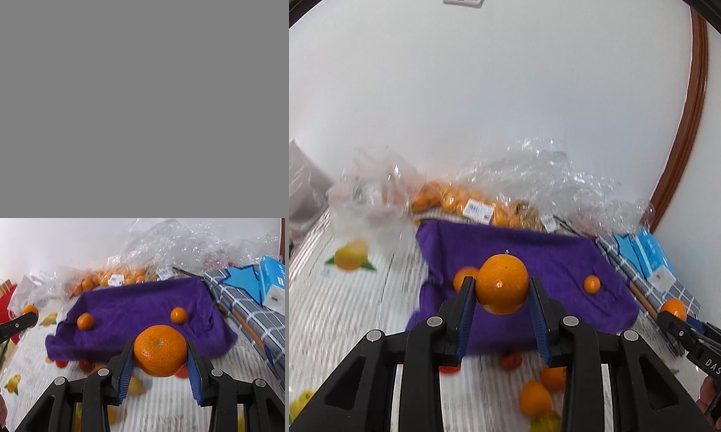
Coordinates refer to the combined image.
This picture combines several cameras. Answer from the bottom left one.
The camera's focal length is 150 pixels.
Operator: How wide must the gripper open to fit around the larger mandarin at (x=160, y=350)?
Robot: Looks like 39 mm.
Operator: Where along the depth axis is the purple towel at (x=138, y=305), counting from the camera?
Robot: 361 mm from the camera.
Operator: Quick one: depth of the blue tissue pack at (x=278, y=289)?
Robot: 215 mm.
